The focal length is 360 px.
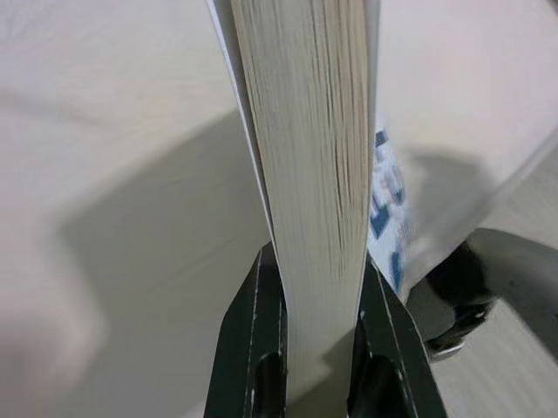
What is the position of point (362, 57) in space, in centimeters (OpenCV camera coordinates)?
(1.3, -2.4, 5.7)

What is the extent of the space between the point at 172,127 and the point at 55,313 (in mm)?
133

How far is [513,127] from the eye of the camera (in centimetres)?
31.3

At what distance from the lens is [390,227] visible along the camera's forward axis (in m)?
0.176

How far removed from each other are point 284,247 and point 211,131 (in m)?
0.197

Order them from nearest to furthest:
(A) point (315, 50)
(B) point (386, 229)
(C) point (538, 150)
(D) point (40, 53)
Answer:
(A) point (315, 50) → (B) point (386, 229) → (D) point (40, 53) → (C) point (538, 150)

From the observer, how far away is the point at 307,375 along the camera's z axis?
0.073 meters

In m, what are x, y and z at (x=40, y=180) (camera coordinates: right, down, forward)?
(-0.150, -0.016, 0.216)

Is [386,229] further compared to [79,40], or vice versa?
[79,40]

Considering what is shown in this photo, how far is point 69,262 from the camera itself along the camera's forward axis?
0.673 feet

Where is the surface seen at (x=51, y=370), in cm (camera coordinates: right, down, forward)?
(-12.5, 8.8, 18.9)

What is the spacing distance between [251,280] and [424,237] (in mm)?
215

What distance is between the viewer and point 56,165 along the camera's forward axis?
22.0 cm

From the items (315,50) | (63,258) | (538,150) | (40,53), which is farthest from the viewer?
(538,150)

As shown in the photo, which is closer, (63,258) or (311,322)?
(311,322)

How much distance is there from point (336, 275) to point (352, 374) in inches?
0.89

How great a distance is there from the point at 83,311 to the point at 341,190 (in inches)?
7.70

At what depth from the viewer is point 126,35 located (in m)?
0.256

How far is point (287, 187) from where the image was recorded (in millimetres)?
61

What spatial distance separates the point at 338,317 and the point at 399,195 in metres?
0.152

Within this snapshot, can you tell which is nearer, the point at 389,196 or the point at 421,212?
the point at 389,196

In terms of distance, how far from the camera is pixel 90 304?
20.1 centimetres

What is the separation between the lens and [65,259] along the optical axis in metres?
0.205
